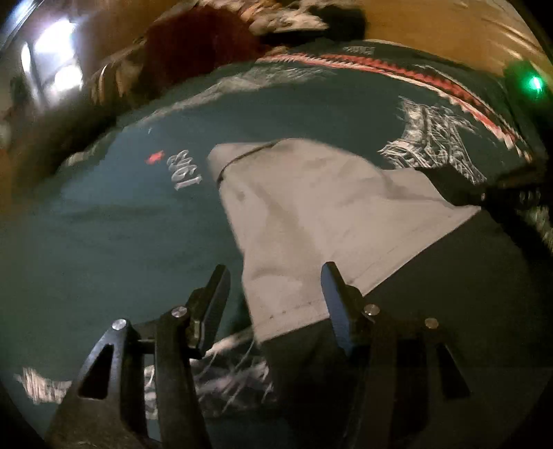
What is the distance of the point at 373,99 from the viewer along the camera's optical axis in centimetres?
29.3

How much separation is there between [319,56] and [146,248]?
86.6 cm

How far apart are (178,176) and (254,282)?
160 millimetres

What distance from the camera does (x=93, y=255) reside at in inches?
5.99

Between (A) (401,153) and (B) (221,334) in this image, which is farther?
(A) (401,153)

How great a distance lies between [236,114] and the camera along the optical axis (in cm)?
31.5

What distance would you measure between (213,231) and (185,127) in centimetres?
25.1

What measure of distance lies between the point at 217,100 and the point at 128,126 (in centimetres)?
24.3

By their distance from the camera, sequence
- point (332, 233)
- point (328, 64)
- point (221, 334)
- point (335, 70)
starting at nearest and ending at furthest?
point (221, 334) → point (332, 233) → point (335, 70) → point (328, 64)

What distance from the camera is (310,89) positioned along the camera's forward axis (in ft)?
1.162

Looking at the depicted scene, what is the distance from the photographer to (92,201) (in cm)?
20.9

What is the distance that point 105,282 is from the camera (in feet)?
0.436

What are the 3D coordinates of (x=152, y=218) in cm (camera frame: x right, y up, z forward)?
(-11.4, 0.1, 17.7)

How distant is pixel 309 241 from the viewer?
0.131 metres

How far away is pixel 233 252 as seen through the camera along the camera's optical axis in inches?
5.71

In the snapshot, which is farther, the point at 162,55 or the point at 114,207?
the point at 162,55

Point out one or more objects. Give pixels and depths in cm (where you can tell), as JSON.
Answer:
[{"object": "dark teal printed cloth", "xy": [103, 225], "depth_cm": 17.8}, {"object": "light grey garment", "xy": [311, 214]}]

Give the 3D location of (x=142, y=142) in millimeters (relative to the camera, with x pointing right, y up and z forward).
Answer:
(-233, 140, 309)
